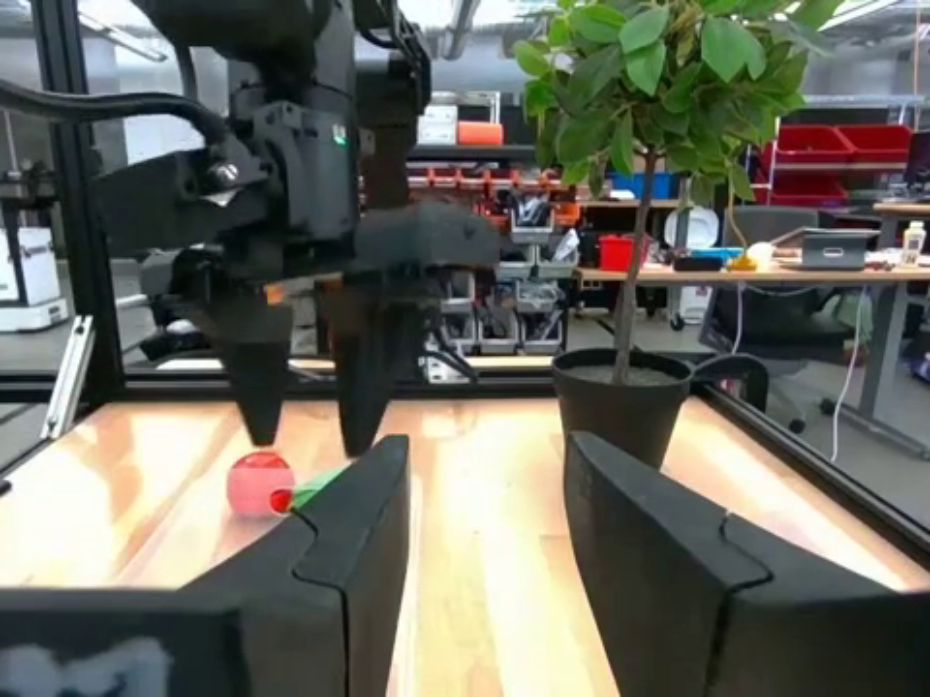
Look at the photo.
<question>Laying a cloth over one half of the frame, right or left, which half leaves the potted plant uncovered?
[A] left [B] right</question>
<answer>[A] left</answer>
<question>Choose true or false: in the wrist camera view, the gripper is to the left of the potted plant.
[A] false [B] true</question>
<answer>[B] true</answer>
